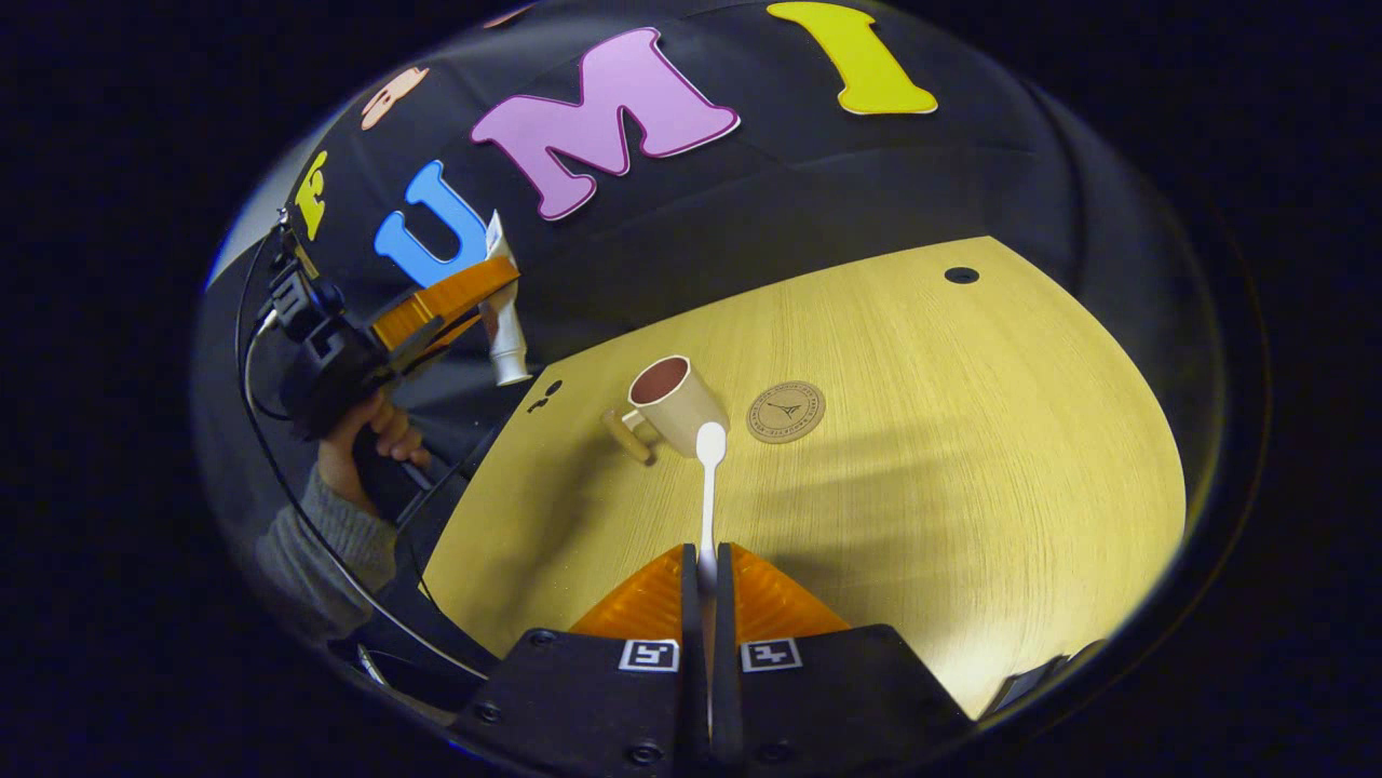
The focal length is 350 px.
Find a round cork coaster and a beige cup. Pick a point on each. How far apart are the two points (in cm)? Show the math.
Round cork coaster: pixel (786, 412), depth ≈ 36.4 cm
Beige cup: pixel (675, 405), depth ≈ 32.9 cm
Difference across the image ≈ 11.8 cm
Depth difference = 36.4 - 32.9 = 3.5 cm
Straight-line distance = sqrt(difference across the image^2 + depth difference^2) = sqrt(11.8^2 + 3.5^2) = 12.3 cm
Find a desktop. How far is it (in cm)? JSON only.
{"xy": [918, 454], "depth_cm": 24.5}
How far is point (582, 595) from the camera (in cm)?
29.7
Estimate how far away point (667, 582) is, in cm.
10.7
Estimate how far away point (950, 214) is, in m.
0.39
